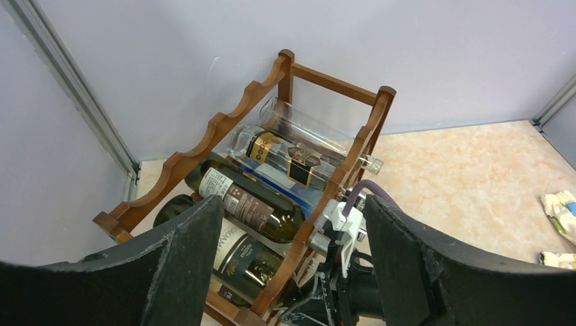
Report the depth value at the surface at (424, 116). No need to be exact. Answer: 81 cm
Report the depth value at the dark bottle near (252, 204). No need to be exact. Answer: 45 cm
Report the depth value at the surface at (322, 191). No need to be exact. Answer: 50 cm
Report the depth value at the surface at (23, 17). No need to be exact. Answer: 42 cm
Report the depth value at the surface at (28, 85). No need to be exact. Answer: 43 cm
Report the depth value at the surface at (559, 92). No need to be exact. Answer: 83 cm
